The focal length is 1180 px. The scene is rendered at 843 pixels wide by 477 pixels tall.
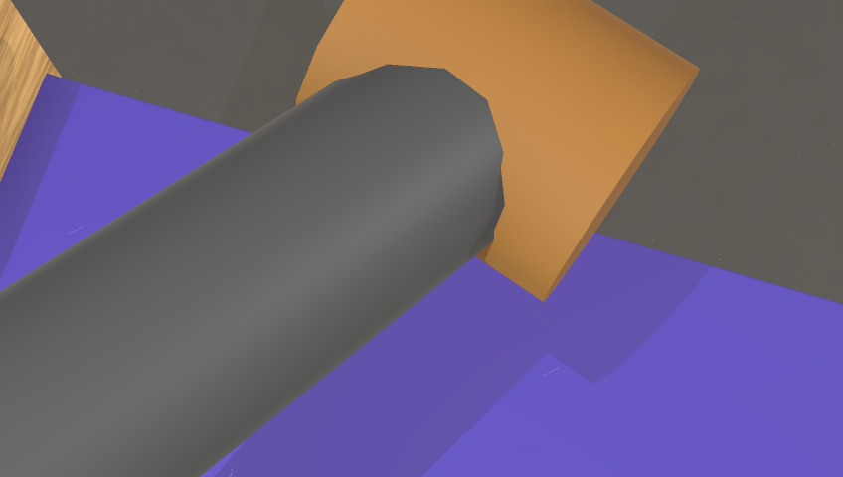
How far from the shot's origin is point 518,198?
0.404 m

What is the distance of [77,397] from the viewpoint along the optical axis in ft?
1.029

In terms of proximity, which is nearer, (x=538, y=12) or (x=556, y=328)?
(x=538, y=12)

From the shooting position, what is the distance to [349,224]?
365 mm

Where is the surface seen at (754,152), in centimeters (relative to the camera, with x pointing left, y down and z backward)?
(-45.2, -11.7, -160.9)

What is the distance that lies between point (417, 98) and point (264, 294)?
90mm

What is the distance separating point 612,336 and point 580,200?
0.533 metres

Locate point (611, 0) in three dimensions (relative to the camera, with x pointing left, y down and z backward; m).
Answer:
(-0.269, -0.336, -1.670)

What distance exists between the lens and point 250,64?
163.1 centimetres

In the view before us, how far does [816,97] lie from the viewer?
163.4 centimetres

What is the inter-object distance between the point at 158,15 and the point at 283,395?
54.15 inches

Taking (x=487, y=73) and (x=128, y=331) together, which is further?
(x=487, y=73)

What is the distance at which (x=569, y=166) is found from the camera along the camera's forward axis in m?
0.396

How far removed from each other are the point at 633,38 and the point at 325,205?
0.134 metres

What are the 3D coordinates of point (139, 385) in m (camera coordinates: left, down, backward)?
(0.077, 0.040, -0.323)

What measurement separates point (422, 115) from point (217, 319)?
0.101 m

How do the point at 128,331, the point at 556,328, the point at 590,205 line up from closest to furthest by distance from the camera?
the point at 128,331, the point at 590,205, the point at 556,328

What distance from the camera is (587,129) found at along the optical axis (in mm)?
395

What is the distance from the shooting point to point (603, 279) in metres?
0.926

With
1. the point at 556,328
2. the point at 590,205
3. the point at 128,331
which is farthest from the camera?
the point at 556,328

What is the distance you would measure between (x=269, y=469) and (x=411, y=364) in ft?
0.431

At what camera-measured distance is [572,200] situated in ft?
1.302

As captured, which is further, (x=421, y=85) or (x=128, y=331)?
(x=421, y=85)
